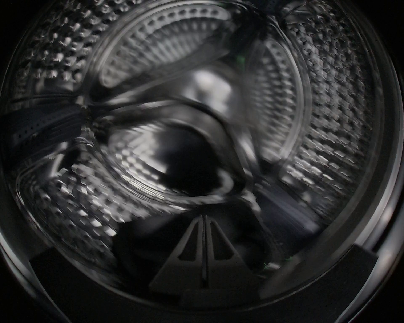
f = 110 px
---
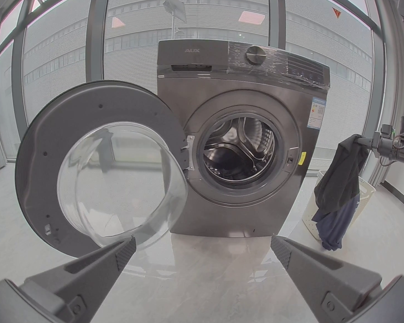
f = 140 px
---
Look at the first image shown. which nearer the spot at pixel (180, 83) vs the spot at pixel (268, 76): The spot at pixel (180, 83)
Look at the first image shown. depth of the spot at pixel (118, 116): 0.160 metres
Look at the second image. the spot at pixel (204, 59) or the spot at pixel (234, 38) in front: The spot at pixel (204, 59)
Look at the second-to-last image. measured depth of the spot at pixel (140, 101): 0.153 metres
